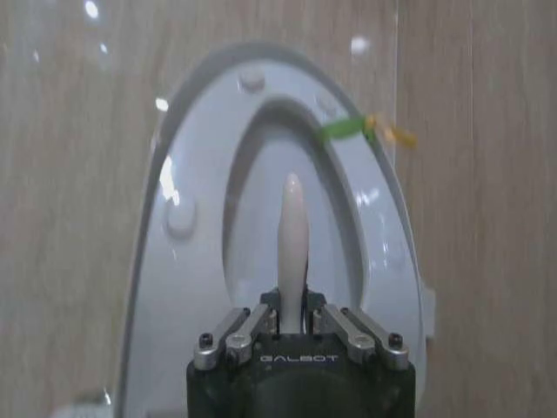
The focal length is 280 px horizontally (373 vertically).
The spot at (445, 186) — depth, in inches? Format: JSON
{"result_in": 29.4}

depth of the spot at (157, 245)
Answer in inches. Format: JSON
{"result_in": 12.6}

Is the spot at (450, 201) nearer the camera than the spot at (17, 135) is? Format: JSON
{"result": false}

Is the spot at (57, 81) more in the foreground than the spot at (236, 293)? Format: JSON
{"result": false}

